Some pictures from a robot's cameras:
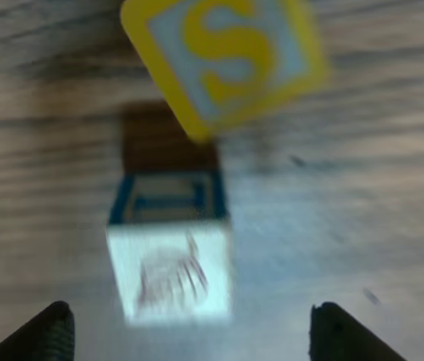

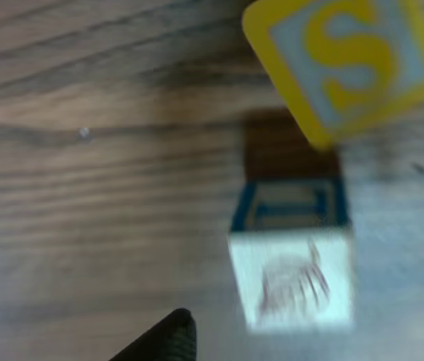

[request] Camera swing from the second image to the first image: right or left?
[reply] right
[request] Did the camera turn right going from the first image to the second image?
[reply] no
